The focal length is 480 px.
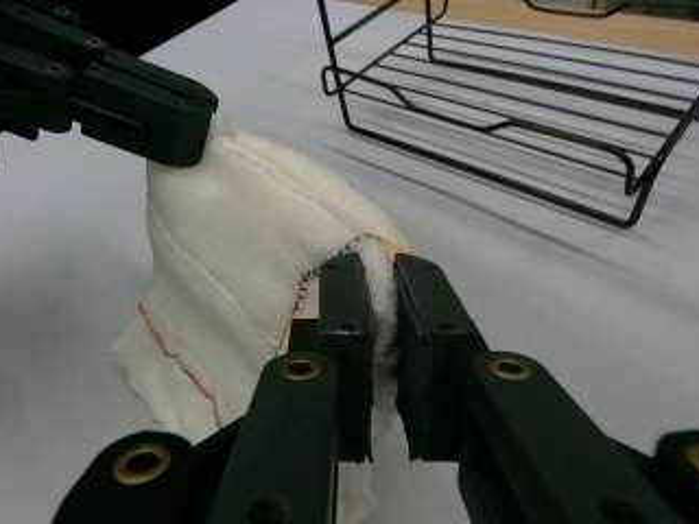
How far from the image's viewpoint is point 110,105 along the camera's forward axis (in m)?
0.149

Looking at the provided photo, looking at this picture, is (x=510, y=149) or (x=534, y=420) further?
(x=510, y=149)

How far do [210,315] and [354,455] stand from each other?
3.72 inches

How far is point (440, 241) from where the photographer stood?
26.4 cm

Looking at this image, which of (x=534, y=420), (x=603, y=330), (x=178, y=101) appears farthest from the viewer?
(x=603, y=330)

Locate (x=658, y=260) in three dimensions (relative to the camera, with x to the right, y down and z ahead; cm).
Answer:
(14.9, -0.1, 23.2)

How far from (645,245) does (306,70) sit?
31.0 cm

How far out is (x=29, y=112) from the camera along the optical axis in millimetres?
141

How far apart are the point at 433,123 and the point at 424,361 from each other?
28.9 centimetres

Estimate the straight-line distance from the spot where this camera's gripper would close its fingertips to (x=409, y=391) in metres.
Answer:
0.032

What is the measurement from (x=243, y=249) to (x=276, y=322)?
0.028m

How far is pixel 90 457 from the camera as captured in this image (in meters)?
0.213

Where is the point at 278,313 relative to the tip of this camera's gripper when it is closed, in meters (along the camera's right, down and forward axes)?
(-0.025, 0.008, 0.020)

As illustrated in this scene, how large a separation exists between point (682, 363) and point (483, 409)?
0.587ft

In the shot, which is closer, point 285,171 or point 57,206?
point 285,171

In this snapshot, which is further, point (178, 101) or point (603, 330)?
point (603, 330)

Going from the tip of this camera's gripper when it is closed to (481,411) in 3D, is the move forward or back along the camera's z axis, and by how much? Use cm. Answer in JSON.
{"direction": "back", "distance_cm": 4.7}

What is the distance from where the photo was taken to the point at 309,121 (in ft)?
1.208

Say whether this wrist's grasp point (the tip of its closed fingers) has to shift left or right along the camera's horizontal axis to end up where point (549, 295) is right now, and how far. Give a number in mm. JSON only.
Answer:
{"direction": "right", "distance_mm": 90}

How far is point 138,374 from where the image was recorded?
216mm

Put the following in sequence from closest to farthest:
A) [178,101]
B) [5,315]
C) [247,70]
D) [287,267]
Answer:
1. [287,267]
2. [178,101]
3. [5,315]
4. [247,70]

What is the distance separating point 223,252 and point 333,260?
63 mm

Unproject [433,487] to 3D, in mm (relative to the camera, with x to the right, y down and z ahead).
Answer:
(32, 86, 182)

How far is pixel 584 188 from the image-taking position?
27.0cm

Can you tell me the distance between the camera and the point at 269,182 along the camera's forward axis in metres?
0.141

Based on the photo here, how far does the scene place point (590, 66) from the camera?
13.71 inches

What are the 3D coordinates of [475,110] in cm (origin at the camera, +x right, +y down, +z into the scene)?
(8.9, -10.8, 33.9)
